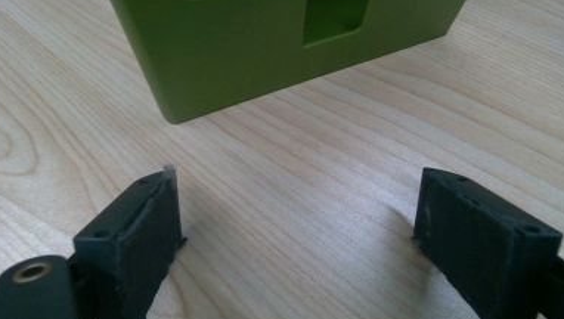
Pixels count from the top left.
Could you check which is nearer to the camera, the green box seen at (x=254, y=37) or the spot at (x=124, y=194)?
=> spot at (x=124, y=194)
